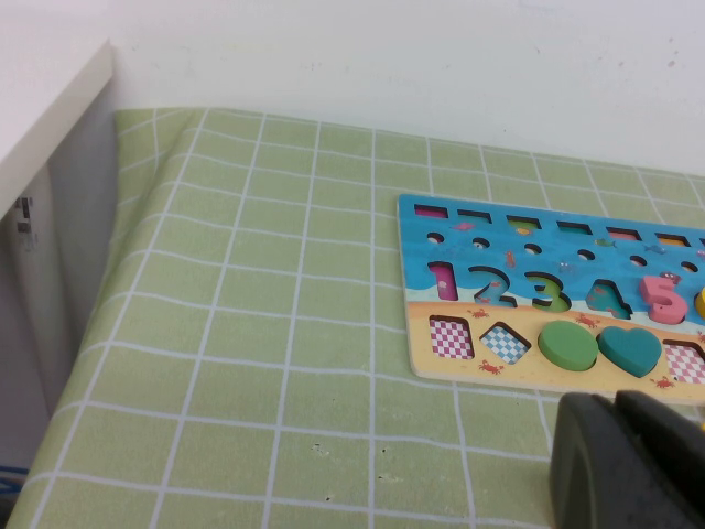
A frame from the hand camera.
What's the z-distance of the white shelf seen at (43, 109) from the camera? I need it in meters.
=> 0.471 meters.
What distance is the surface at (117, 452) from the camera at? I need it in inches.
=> 12.2 inches.
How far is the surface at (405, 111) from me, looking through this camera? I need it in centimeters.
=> 60.1 centimeters.
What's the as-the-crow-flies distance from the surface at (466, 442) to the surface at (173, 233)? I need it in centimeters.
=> 23.2 centimeters.
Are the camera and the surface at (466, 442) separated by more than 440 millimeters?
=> No.
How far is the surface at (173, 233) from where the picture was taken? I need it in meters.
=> 0.444 meters.
